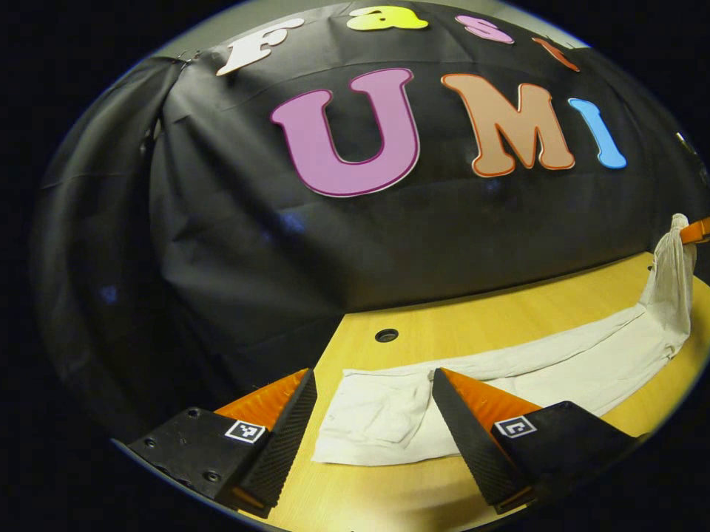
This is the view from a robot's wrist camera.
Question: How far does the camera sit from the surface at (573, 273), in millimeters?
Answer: Maybe 463 millimeters.

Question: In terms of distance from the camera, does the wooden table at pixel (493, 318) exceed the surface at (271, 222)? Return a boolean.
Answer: False

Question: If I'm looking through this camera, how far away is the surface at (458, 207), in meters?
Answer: Looks like 0.458 meters.

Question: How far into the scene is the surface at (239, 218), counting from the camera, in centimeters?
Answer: The camera is 50.5 centimeters from the surface at (239, 218).

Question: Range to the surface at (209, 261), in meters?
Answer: Close to 0.533 meters.

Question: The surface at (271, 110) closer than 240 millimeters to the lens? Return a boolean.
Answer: False

